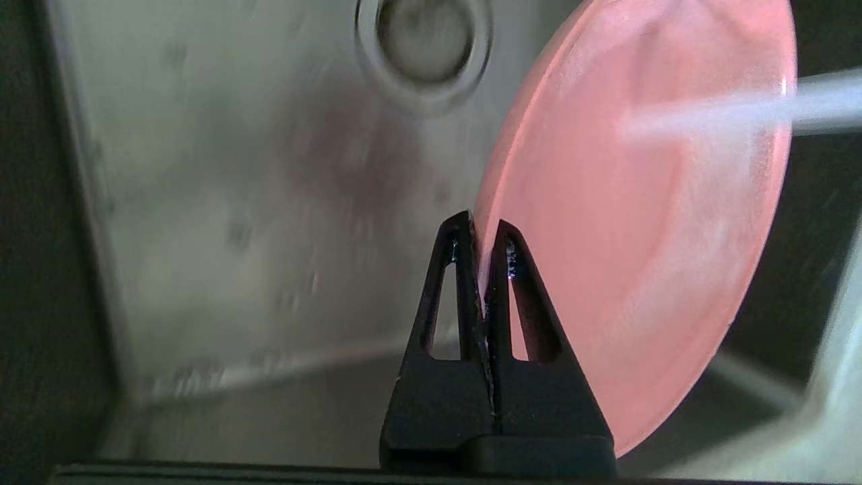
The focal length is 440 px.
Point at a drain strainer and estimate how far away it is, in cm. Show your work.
Position in the image: (423, 38)
Edges: (360, 55), (487, 55)
Span in pixels = 487 - 360 = 127 px
Actual span ≈ 10.5 cm
Depth = focal length * actual span / span in pixels = 440 * 10.5 / 127 = 36.4 cm
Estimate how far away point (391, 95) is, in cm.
35.1
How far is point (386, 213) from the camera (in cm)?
37.0
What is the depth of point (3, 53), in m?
0.221
